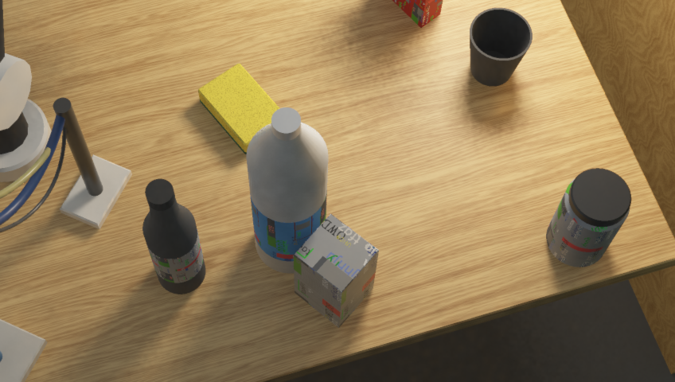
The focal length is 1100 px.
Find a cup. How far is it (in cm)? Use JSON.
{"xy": [497, 42], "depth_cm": 150.3}
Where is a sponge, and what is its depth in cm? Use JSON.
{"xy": [238, 104], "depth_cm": 144.2}
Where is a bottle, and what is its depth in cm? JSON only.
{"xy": [286, 187], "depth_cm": 116.0}
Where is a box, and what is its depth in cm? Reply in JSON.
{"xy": [334, 270], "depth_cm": 124.2}
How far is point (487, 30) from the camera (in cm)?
148.3
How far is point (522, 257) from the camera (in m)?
1.391
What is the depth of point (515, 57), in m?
1.419
